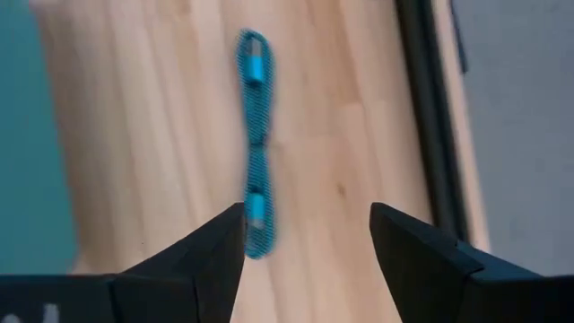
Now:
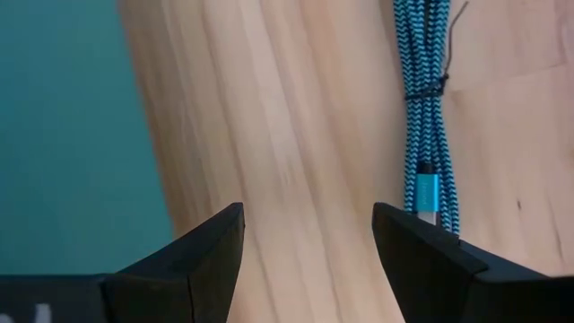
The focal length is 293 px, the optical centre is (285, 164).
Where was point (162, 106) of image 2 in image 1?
[73, 133]
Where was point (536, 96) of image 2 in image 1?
[320, 149]
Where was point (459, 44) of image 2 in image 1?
[280, 113]
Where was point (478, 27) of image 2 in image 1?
[290, 105]
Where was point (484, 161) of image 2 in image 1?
[293, 186]
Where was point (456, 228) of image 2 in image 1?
[272, 227]
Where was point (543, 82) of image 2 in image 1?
[323, 141]
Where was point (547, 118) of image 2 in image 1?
[325, 162]
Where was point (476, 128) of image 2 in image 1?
[288, 165]
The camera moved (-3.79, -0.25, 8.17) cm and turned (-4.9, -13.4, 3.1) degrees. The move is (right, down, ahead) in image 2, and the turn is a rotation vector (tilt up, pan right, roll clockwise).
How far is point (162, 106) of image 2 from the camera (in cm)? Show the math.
Same point in image 1: (73, 133)
Lens distortion: small
Corrected for the turn = (73, 133) rotated by (4.9, 13.4, -3.1) degrees = (160, 121)
Shift in y = 121 − 106 = 15 px
Pixels from centre = 121 − 164 = -43 px
Depth = (focal length × move down − pixels from centre × move ahead) ÷ shift = (293 × (-0.25) − (-43) × 8.17) ÷ 15 = (-73.25 − (-351.31)) ÷ 15 = 278.06 ÷ 15 = 18.5 cm
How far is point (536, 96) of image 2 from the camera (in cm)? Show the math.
Same point in image 1: (320, 149)
Lens distortion: small
Corrected for the turn = (320, 149) rotated by (4.9, 13.4, -3.1) degrees = (392, 118)
Shift in x = 392 − 536 = -144 px
Pixels from centre = 392 − 285 = 107 px
Depth = (focal length × move right − pixels from centre × move ahead) ÷ shift = (293 × (-3.79) − 107 × 8.17) ÷ (-144) = (-1110.47 − 874.19) ÷ (-144) = -1984.66 ÷ (-144) = 13.8 cm
